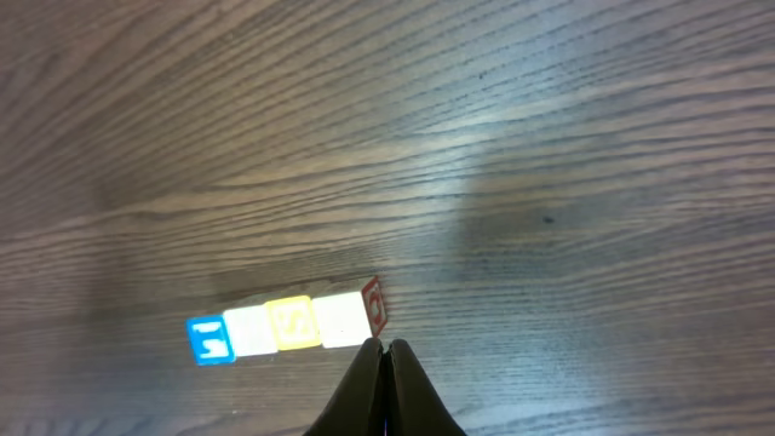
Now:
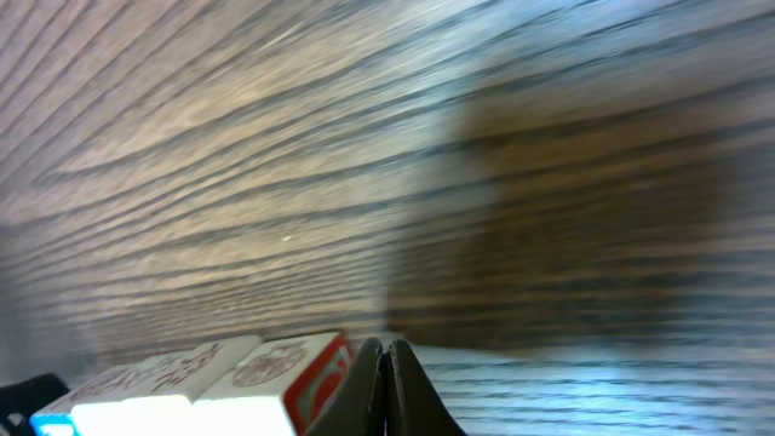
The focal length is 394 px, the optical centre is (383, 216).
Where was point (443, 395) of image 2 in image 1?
[422, 307]
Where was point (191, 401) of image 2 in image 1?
[311, 299]
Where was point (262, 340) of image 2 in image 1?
[331, 282]
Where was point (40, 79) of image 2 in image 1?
[220, 135]
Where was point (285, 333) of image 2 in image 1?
[343, 278]
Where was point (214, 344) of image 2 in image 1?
[302, 284]
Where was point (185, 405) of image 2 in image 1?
[307, 300]
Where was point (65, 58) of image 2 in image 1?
[241, 129]
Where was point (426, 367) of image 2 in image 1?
[415, 293]
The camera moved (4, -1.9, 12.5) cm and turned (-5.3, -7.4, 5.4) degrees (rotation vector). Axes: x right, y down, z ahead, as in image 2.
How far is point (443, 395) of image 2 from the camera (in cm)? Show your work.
Match in image 1: (422, 307)
Lens distortion: small
Corrected for the turn = (422, 307) rotated by (5.3, 7.4, -5.4) degrees = (480, 264)
Shift in y = 264 - 395 = -131 px
Pixels from centre = 264 - 216 = 48 px
Depth = (focal length * move down - pixels from centre * move ahead) / shift = (394 * (-1.9) - 48 * 12.5) / (-131) = (-748.6 - 600) / (-131) = -1348.6 / (-131) = 10.3 cm
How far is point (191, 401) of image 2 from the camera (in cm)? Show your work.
Match in image 1: (311, 299)
Lens distortion: small
Corrected for the turn = (311, 299) rotated by (5.3, 7.4, -5.4) degrees = (369, 265)
Shift in x = 369 - 191 = 178 px
Pixels from centre = 369 - 383 = -14 px
Depth = (focal length * move right - pixels from centre * move ahead) / shift = (394 * 4 - (-14) * 12.5) / 178 = (1576 - (-175)) / 178 = 1751 / 178 = 9.8 cm
